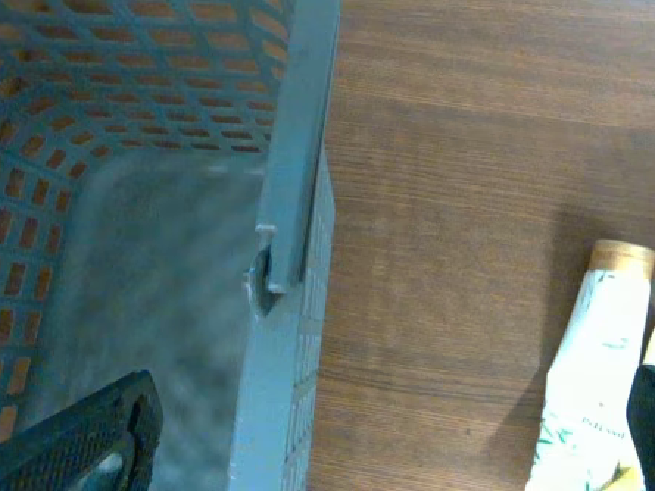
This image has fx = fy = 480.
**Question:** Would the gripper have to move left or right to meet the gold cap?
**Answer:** right

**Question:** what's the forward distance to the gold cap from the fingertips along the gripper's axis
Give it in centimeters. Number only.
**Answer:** 26.7

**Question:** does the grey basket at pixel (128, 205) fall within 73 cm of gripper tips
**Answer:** Yes

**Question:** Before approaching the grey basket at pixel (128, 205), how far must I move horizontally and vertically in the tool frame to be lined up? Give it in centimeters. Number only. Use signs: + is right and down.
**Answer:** -23.6, 9.3

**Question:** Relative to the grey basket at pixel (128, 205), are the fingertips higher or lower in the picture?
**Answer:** Lower

